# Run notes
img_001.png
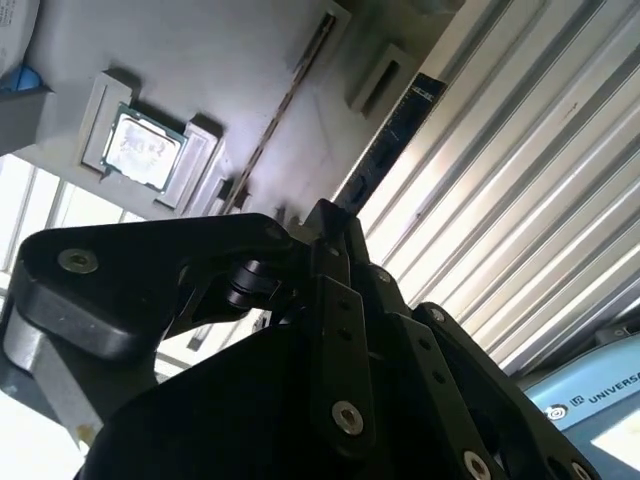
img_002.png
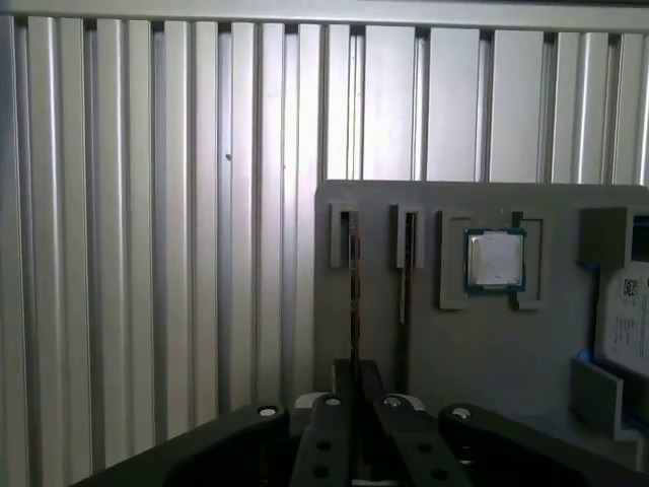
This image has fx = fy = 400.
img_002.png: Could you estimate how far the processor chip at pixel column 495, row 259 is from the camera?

approximately 22.8 centimetres

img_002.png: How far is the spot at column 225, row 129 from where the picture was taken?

approximately 24.1 centimetres

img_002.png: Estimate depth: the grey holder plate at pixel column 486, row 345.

approximately 24.3 centimetres

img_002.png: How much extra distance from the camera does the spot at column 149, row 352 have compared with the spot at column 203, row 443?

approximately 15.9 centimetres

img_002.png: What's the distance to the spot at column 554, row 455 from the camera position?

approximately 8.3 centimetres

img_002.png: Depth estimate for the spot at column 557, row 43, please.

approximately 24.1 centimetres

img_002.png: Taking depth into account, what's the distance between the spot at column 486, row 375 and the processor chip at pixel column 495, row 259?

approximately 7.4 centimetres

